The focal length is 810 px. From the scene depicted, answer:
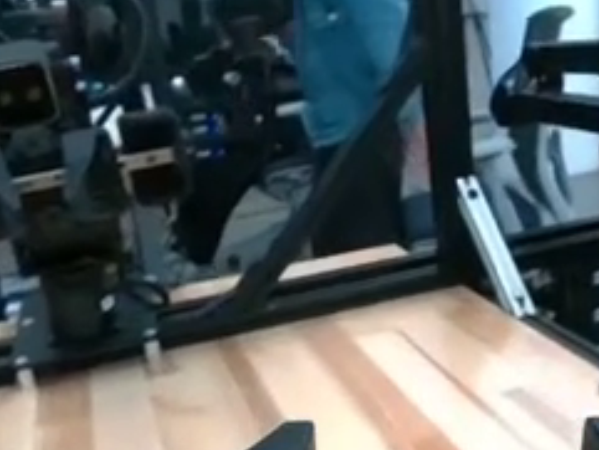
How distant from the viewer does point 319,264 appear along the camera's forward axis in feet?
2.820

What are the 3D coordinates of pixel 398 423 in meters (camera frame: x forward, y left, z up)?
(0.542, -0.069, -0.137)

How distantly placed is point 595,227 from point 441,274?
8.25 inches

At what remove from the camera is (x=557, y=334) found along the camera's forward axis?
65.6cm

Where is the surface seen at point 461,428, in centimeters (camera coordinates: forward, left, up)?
(52.5, -11.0, -13.7)

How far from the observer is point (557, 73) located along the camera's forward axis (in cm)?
102.3

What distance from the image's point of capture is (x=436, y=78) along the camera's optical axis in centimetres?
76.5

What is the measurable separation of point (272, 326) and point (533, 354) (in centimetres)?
25.4

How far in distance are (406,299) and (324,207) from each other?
0.123 m

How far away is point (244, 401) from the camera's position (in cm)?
61.5

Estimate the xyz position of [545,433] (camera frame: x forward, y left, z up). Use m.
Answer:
(0.501, -0.161, -0.136)

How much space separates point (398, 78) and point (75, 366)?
1.277 feet

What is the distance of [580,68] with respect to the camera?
0.974 meters

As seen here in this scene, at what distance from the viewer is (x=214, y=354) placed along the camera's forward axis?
0.714 metres

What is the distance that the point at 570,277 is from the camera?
2.751 ft

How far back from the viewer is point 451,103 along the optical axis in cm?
77.3

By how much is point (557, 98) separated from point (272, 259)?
0.475m

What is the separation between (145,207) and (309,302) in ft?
0.783
